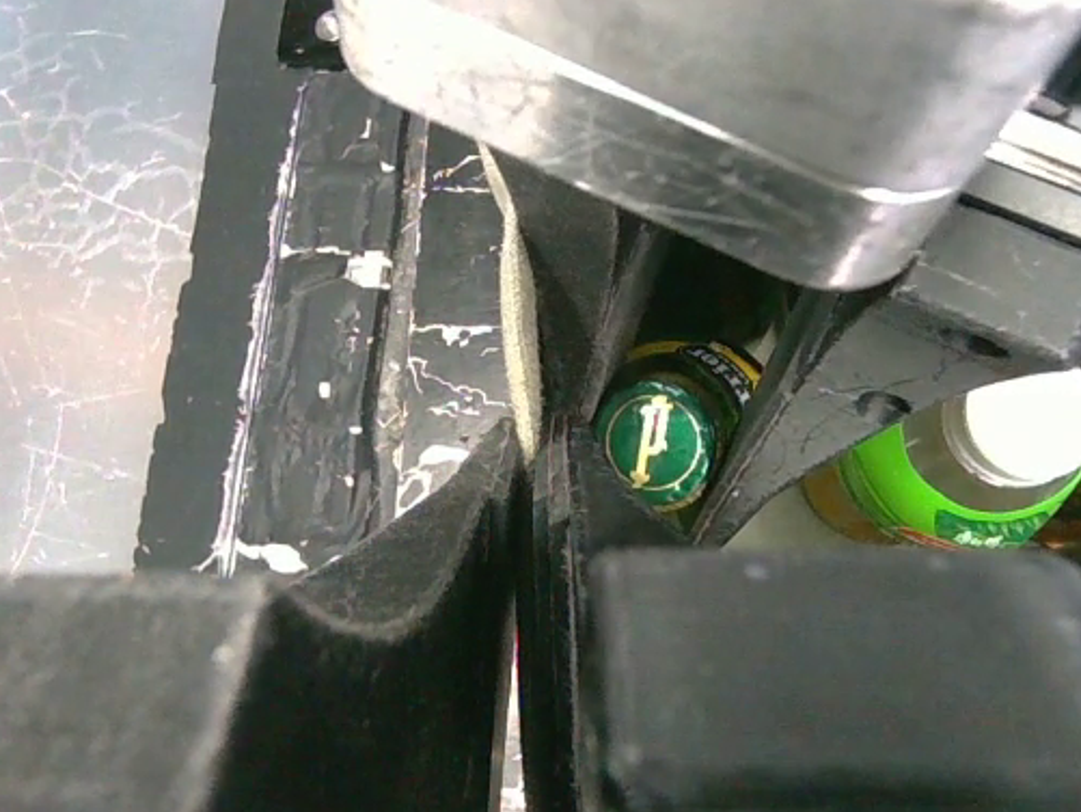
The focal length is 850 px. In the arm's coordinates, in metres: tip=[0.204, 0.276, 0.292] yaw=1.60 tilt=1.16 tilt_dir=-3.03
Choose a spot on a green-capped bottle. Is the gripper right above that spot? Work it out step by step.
Green-capped bottle: pixel (674, 404)
Spot straight below the gripper: (535, 431)
Offset right in the picture: about 0.023 m
Offset up in the picture: about 0.009 m
Picture right, in the arm's axes = (cos(yaw), sin(yaw)) = (cos(1.60), sin(1.60)) = (-0.029, 1.000)
Picture up, in the arm's axes = (-sin(yaw), cos(yaw)) = (-1.000, -0.029)
Move = offset right * picture right + offset up * picture up = 0.023 * (-0.029, 1.000) + 0.009 * (-1.000, -0.029) = (-0.010, 0.023) m
Target = tip + move = (0.204, 0.276) + (-0.010, 0.023) = (0.194, 0.299) m
Length of the move = sqrt((-0.010)^2 + 0.023^2) = 0.025 m
Lined up (within 0.02 m)? 0.025 >= 0.02, so no
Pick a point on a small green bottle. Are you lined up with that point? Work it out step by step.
Small green bottle: pixel (976, 469)
Spot straight below the gripper: (535, 431)
Offset right in the picture: about 0.092 m
Offset up in the picture: about -0.002 m
Picture right, in the arm's axes = (cos(yaw), sin(yaw)) = (cos(1.60), sin(1.60)) = (-0.029, 1.000)
Picture up, in the arm's axes = (-sin(yaw), cos(yaw)) = (-1.000, -0.029)
Move = offset right * picture right + offset up * picture up = 0.092 * (-0.029, 1.000) + (-0.002) * (-1.000, -0.029) = (-0.001, 0.092) m
Target = tip + move = (0.204, 0.276) + (-0.001, 0.092) = (0.203, 0.368) m
Length of the move = sqrt((-0.001)^2 + 0.092^2) = 0.092 m
Lined up (within 0.02 m)? 0.092 >= 0.02, so no
